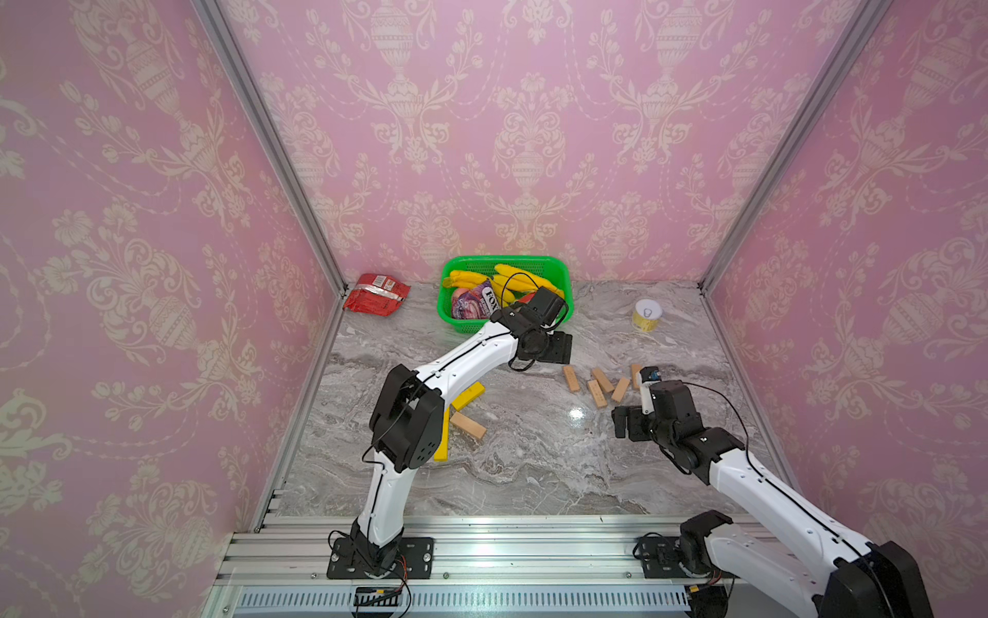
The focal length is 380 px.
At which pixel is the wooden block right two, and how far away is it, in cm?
(604, 383), 99.5 cm
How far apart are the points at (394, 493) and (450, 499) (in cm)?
27.2
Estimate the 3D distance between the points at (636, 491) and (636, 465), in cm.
5.7
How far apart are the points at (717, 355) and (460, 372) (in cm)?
82.6
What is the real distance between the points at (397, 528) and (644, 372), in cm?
54.7
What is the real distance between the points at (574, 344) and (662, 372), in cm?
24.3
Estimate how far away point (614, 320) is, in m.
1.146
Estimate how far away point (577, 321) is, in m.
1.143
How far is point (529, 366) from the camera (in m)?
0.800
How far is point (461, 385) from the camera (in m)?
0.569
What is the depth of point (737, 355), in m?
1.116
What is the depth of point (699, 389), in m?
0.993
